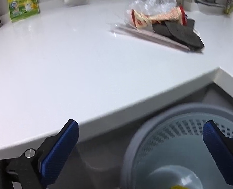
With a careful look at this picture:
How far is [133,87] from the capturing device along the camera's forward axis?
0.681ft

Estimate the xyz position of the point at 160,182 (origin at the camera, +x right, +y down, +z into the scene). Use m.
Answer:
(0.107, 0.240, 0.363)

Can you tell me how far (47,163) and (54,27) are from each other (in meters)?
0.398

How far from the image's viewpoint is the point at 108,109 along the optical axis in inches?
7.15

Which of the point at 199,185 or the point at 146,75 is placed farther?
the point at 199,185

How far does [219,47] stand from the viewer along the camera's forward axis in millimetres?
297

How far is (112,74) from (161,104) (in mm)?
85

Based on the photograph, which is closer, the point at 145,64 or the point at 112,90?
the point at 112,90

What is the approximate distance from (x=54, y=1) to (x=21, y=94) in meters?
0.516

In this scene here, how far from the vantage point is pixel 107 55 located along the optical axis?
0.265 metres

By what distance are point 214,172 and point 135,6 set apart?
1.501 feet

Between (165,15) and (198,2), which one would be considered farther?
(198,2)

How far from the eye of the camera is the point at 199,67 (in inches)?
9.35

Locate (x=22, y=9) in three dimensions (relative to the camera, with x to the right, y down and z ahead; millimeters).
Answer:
(-386, -311, 468)

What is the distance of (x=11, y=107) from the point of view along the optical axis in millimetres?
182

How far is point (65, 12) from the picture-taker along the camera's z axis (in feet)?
1.601

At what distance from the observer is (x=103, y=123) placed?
185 mm
